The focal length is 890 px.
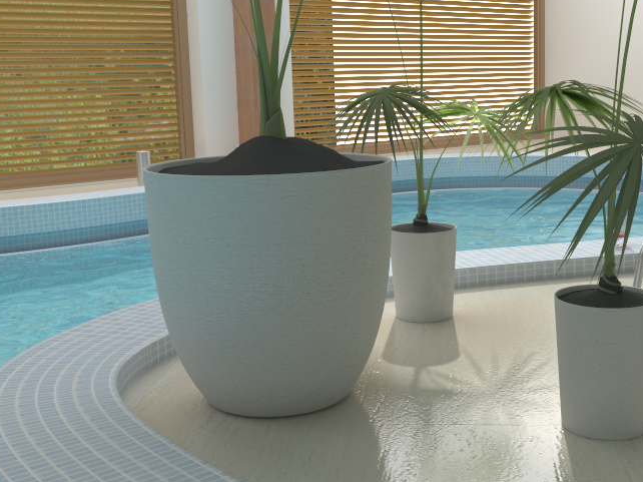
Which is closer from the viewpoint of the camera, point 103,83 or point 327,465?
point 327,465

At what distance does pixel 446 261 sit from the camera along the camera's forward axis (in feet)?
10.2

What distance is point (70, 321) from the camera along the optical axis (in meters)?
4.40

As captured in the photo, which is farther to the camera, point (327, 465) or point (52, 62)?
point (52, 62)

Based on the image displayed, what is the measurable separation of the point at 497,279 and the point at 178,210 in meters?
1.88

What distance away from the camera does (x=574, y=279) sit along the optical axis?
3.72 m

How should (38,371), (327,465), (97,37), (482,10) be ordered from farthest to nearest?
(482,10)
(97,37)
(38,371)
(327,465)

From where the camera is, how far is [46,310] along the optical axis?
15.2ft

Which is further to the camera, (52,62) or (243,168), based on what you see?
(52,62)

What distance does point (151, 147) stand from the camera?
29.0ft

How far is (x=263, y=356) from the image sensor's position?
7.19 feet

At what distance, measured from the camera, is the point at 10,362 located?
8.65 feet

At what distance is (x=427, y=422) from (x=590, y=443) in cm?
41

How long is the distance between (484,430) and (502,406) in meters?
0.17

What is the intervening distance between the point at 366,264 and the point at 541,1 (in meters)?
10.3

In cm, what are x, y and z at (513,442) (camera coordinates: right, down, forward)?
(45, 48, 210)

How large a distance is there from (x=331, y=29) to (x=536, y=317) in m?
7.36

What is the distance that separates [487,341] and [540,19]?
31.7 ft

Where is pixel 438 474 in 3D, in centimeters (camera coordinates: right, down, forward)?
(26, 51, 195)

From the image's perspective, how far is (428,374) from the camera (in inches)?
103

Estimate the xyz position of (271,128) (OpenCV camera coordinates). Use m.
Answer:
(-0.13, -0.30, 2.35)

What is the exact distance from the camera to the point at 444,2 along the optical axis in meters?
10.9

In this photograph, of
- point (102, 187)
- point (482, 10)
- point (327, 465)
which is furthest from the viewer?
point (482, 10)
